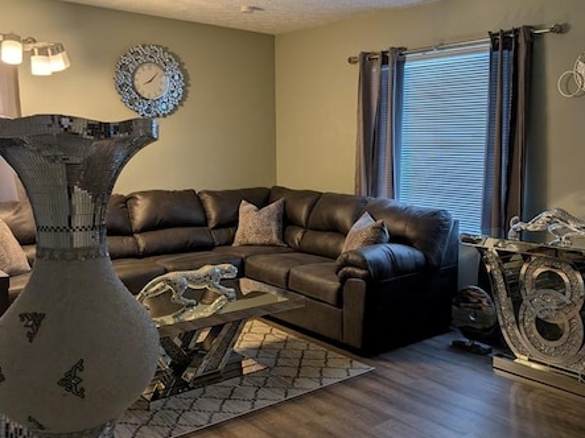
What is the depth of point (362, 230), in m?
4.215
